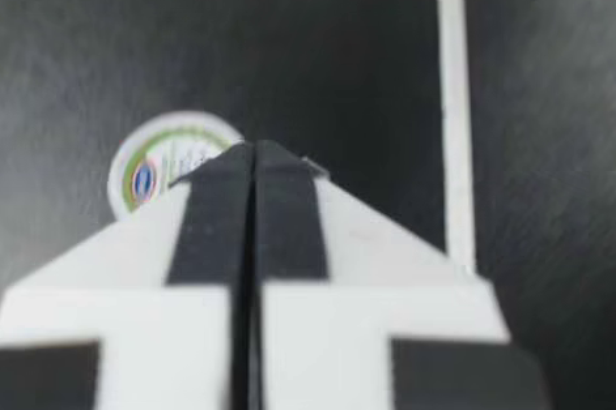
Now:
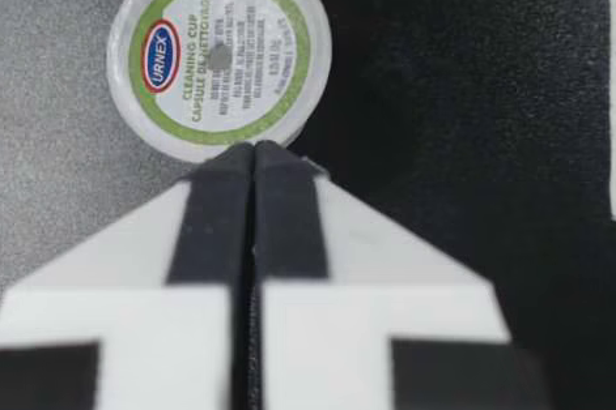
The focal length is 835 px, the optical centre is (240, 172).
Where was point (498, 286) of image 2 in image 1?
hidden
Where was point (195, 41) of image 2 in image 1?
[166, 173]
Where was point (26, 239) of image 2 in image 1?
hidden
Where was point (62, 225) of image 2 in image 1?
hidden
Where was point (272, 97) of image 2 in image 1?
hidden
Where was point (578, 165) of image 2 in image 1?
hidden
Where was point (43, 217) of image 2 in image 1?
hidden
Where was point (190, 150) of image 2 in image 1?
hidden
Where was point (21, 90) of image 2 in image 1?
[42, 216]
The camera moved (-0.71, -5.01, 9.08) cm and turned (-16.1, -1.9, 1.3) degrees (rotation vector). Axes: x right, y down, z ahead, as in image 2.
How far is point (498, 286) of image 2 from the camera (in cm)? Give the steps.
In image 1: hidden, so can't triangulate
Depth by eye ~ 20.3 cm
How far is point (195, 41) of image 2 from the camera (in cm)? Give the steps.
In image 1: (166, 173)
Lens distortion: small
Without the rotation = (166, 173) rotated by (16.1, 1.9, -1.3) degrees = (189, -66)
Shift in y = -66 - 41 = -107 px
Pixels from centre = -66 - 172 = -238 px
Depth = (focal length * move down - pixels from centre * move ahead) / shift = (835 * (-5.01) - (-238) * 9.08) / (-107) = (-4183.35 - (-2161.04)) / (-107) = -2022.31 / (-107) = 18.9 cm
